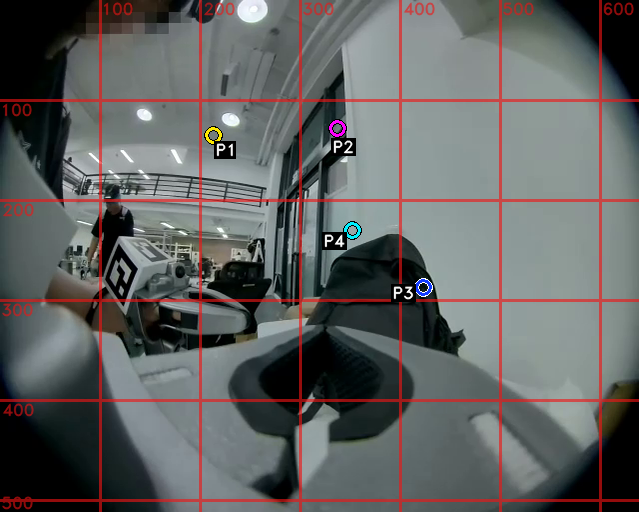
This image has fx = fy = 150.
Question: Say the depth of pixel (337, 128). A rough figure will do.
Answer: 214cm

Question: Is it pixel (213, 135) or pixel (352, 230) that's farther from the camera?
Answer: pixel (213, 135)

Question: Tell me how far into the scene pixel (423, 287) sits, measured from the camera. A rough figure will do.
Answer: 23cm

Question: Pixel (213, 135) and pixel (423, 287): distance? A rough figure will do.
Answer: 660cm

